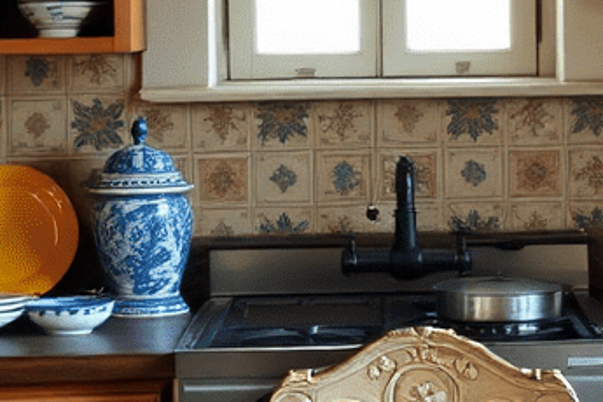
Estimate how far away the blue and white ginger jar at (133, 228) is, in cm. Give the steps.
Opposite edges: (139, 114), (149, 317)
True size ≈ 34.2 cm
Apparent size = √((149 − 139)² + (317 − 114)²) = 203 px
Focal length ≈ 2260 px
Depth = focal length × true size ÷ apparent size = 2260 × 34.2 ÷ 203 = 380.7 cm
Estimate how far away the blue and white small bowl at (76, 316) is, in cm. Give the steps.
Opposite edges: (24, 314), (114, 313)
True size ≈ 14.2 cm
Apparent size = √((114 − 24)² + (314 − 313)²) = 90 px
Depth = focal length × true size ÷ apparent size = 2260 × 14.2 ÷ 90 = 356.6 cm
